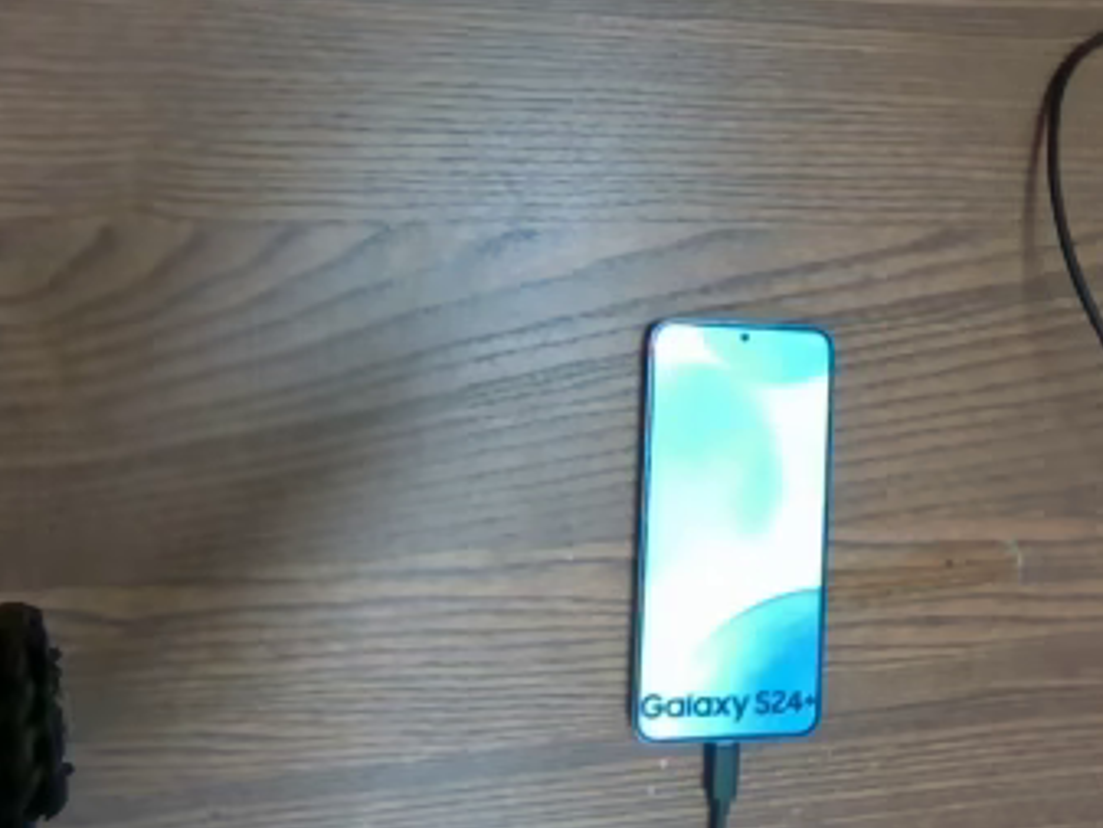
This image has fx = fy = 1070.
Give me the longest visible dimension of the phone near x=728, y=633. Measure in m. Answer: I'd put the phone near x=728, y=633 at 0.156 meters.
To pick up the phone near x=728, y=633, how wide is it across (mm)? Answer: About 73 millimeters across.
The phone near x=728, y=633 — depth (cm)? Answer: That's 40.3 centimeters.
